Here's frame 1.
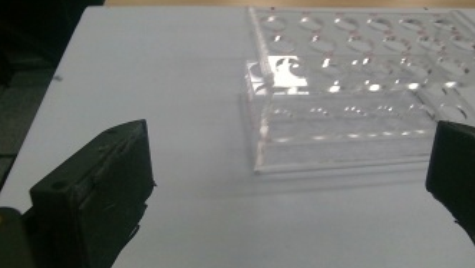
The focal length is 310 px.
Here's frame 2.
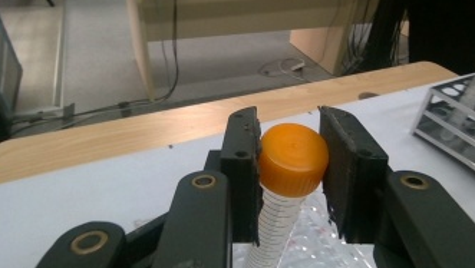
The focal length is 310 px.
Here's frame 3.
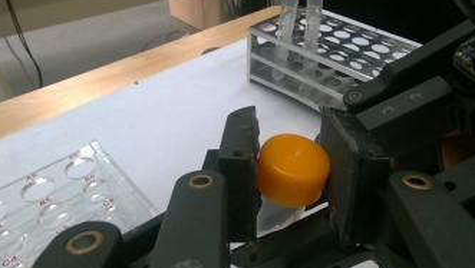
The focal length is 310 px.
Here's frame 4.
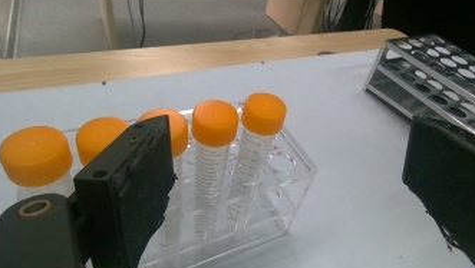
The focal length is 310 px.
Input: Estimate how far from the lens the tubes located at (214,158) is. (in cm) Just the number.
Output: 14.9
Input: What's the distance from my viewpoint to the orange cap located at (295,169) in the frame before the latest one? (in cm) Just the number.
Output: 8.7
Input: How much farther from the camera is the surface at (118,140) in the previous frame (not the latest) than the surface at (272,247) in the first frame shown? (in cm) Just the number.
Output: 15.0
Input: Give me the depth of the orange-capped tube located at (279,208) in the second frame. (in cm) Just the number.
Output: 10.0
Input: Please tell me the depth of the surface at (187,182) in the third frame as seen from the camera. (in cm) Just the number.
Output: 7.3
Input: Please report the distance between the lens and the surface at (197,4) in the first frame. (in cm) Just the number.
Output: 39.6
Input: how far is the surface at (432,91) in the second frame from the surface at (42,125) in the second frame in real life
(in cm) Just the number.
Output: 159.9
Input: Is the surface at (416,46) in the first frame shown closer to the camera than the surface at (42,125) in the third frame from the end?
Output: yes
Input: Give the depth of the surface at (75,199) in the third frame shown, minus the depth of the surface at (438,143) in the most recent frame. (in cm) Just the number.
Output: 10.1
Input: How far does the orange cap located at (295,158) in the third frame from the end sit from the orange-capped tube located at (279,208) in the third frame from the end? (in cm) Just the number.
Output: 1.9
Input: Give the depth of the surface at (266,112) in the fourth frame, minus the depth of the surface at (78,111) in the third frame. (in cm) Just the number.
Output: -20.8
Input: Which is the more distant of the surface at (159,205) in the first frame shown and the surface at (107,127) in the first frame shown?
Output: surface at (107,127) in the first frame shown
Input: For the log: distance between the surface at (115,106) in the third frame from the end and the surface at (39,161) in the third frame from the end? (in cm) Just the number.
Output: 133.6
